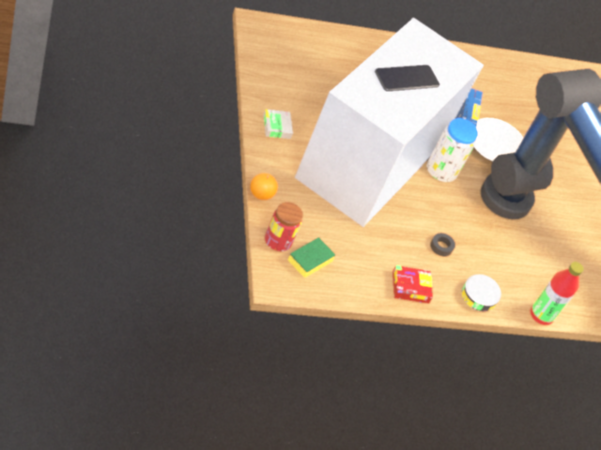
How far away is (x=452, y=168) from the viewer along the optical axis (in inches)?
117.70

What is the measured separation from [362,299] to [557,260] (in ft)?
1.770

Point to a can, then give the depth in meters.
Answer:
(481, 292), 2.796 meters

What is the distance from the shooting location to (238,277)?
3878 millimetres

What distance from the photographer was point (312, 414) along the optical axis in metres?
3.639

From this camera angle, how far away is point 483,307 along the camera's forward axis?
278.9 cm

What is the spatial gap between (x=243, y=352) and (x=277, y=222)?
1.096 m

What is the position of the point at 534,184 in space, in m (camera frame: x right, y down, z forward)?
(0.558, -0.097, 2.944)

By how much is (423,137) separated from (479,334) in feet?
3.599

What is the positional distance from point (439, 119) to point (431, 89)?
268 mm

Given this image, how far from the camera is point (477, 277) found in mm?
2823

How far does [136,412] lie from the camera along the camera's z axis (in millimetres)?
3488

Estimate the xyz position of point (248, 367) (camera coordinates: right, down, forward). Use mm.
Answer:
(-155, 424, 3683)

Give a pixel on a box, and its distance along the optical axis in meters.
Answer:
[278,124], 2.975 meters

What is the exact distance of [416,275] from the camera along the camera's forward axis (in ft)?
9.151

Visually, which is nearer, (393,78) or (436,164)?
(393,78)

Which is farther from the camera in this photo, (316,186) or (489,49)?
(489,49)

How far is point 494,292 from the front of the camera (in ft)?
9.209

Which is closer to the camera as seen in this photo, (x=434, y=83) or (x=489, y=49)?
(x=434, y=83)
